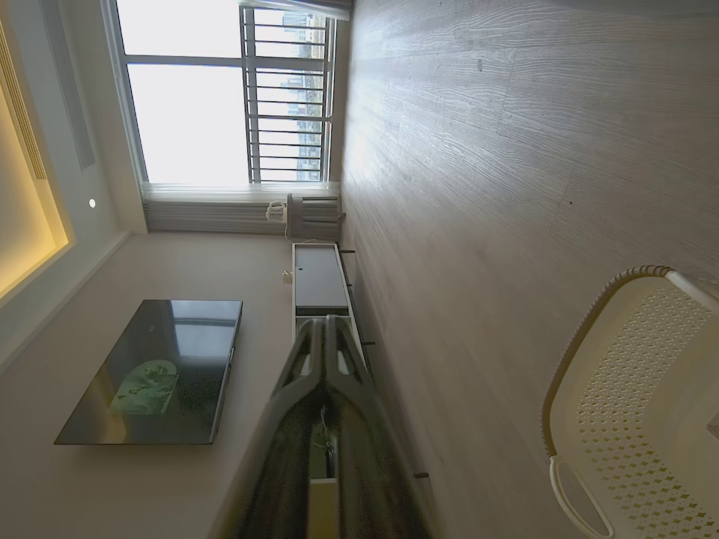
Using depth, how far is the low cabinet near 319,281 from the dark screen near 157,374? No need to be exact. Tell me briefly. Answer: Approximately 1.0 m.
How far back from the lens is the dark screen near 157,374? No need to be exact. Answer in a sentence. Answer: I'd say 1.8 m.
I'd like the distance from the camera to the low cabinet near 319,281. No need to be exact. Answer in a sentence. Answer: It's 2.2 m away.
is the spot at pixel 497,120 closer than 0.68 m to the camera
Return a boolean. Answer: false
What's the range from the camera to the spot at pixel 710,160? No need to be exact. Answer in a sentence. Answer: The spot at pixel 710,160 sits about 0.5 m away.
